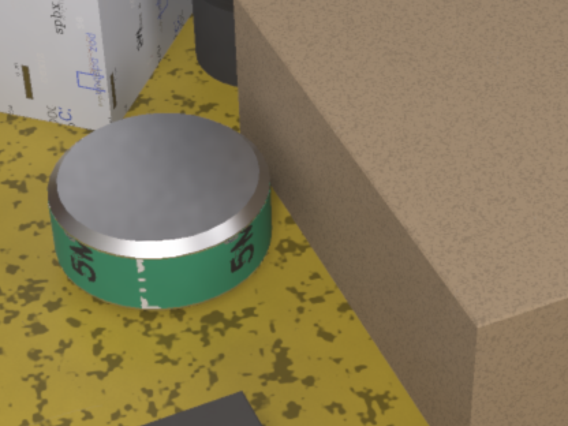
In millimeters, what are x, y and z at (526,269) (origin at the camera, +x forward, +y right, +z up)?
(534, 78, -18)

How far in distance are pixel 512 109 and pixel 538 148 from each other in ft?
0.076

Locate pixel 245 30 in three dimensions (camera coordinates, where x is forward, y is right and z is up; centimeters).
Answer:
(65.9, -1.5, 7.2)

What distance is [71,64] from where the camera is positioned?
2.280 ft

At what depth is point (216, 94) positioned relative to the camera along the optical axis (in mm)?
733

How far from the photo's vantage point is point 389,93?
1.991 ft

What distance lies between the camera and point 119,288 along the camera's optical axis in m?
0.622

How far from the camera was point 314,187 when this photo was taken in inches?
24.84

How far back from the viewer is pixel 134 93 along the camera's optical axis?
0.728m

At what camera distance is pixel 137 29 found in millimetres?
716

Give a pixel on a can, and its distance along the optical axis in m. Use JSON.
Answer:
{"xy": [160, 210], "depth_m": 0.622}

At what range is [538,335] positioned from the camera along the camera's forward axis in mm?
531
